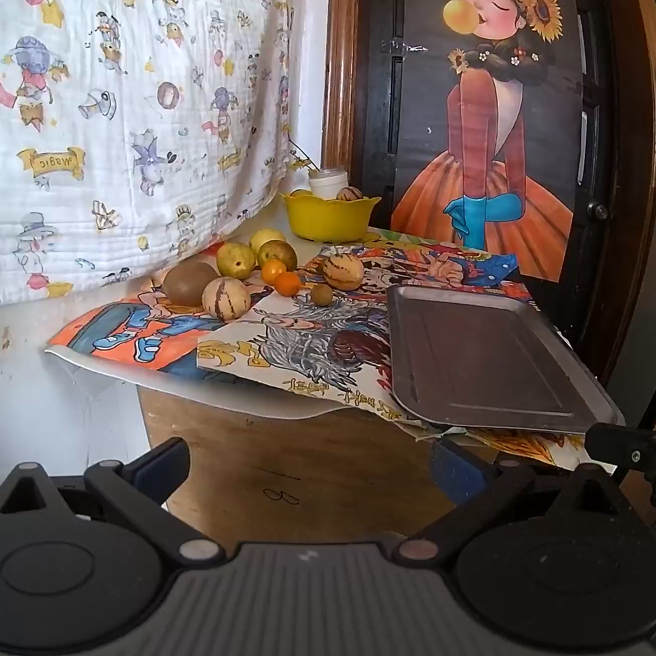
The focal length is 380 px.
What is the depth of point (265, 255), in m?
0.504
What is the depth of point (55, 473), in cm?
32.3
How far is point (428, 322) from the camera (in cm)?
40.7
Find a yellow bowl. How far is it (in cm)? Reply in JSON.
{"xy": [315, 219], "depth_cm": 72.0}
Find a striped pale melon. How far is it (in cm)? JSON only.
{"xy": [225, 297], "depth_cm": 36.3}
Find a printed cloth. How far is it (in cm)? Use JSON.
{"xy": [79, 144], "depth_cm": 25.0}
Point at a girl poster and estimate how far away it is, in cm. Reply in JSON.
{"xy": [489, 147], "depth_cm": 90.2}
